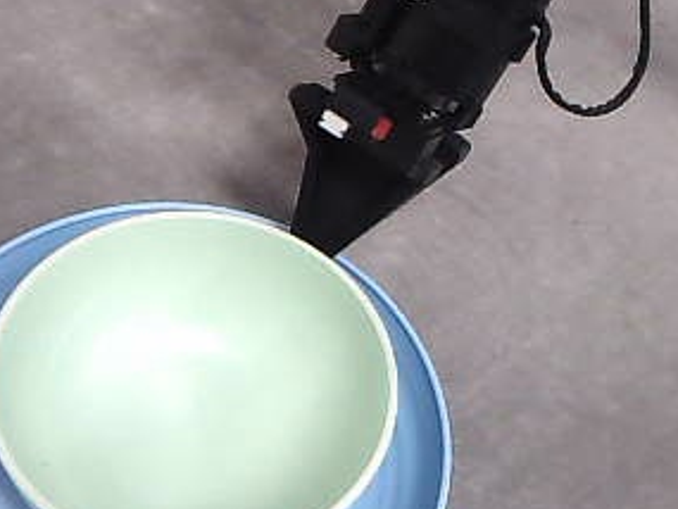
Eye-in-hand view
Input: Which object, point 398,369 or point 208,172, has more distance to the camera?
Output: Point 208,172
Input: What is the distance between the camera and point 488,248?
Output: 50.3 centimeters
Input: From this vantage point, how far off is point 210,293?
Output: 40.5 centimeters
Input: Tell me the distance between the camera and point 560,336.
Output: 47.7 centimeters
Input: Can you measure point 324,193 to point 210,293?
Output: 6.5 centimeters
Input: What is the depth value of point 324,193?
Output: 43.6 centimeters
